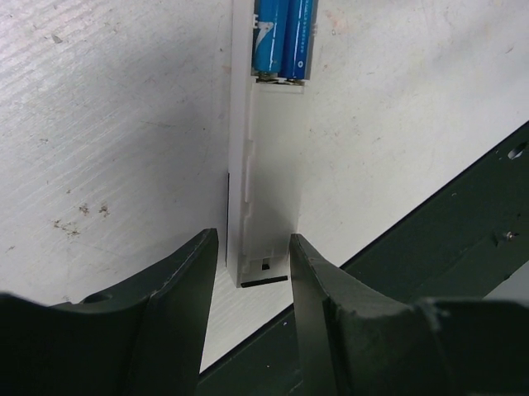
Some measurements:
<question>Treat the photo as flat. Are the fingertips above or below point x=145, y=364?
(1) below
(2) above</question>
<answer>2</answer>
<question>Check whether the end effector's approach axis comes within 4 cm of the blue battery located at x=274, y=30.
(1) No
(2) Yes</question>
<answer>1</answer>
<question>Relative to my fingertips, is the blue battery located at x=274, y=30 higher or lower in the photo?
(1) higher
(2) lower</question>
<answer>1</answer>
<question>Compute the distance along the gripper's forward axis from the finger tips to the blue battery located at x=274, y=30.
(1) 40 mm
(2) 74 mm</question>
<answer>1</answer>
